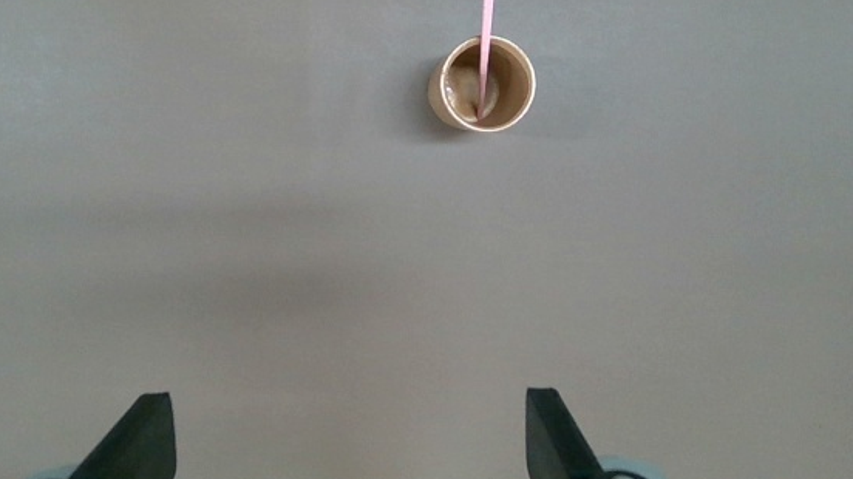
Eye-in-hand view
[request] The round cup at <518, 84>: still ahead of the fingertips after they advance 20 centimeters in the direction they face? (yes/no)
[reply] yes
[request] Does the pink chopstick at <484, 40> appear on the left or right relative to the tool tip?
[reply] right
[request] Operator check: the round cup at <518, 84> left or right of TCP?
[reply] right
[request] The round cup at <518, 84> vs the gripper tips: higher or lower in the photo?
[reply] higher
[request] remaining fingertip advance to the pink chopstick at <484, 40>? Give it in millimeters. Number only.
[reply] 354
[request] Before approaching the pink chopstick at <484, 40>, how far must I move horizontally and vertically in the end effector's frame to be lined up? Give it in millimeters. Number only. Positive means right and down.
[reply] [93, -139]
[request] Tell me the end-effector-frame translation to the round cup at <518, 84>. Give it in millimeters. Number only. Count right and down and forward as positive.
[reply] [133, -105, 403]
